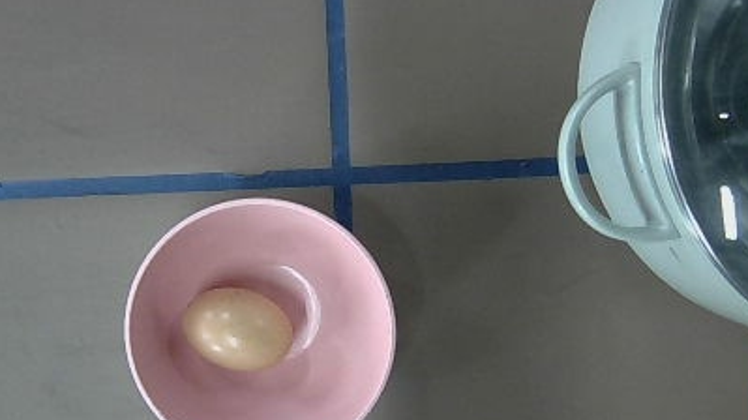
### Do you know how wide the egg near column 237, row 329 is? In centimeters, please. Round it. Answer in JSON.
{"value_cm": 6}

